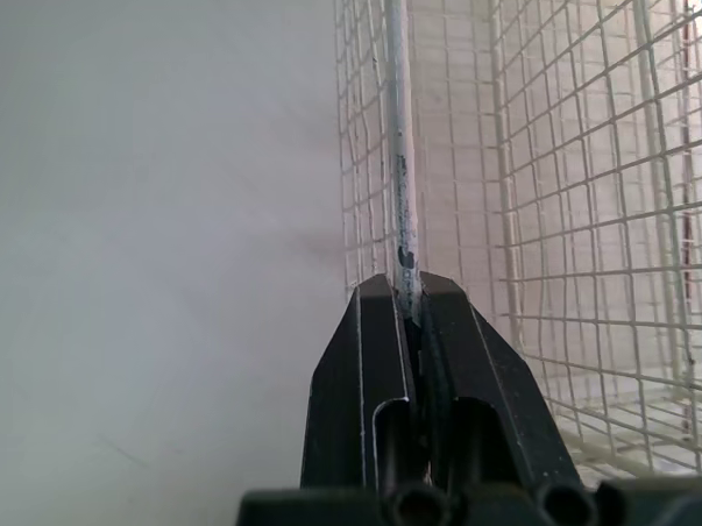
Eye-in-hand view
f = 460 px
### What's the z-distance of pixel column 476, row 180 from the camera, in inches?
The depth is 8.0 inches.

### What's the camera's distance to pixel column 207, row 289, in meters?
About 0.176 meters from the camera.

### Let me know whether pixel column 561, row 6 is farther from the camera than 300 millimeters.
No.

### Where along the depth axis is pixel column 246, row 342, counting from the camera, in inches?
I'd estimate 7.0 inches.

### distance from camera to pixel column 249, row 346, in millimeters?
177 millimeters from the camera.

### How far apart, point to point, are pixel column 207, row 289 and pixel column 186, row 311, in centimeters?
1.1 centimeters

